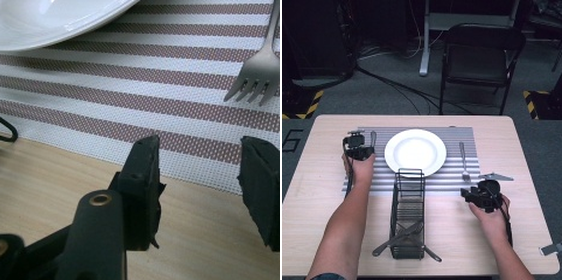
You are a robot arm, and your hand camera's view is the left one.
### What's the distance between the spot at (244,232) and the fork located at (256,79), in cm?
roughly 8.3 cm

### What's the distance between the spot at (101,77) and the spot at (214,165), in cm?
roughly 10.9 cm

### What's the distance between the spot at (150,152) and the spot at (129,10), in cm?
roughly 17.9 cm

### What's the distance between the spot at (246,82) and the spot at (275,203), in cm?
roughly 9.6 cm

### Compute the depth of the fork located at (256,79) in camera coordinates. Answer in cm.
roughly 14.0 cm

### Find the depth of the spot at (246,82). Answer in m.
roughly 0.143 m

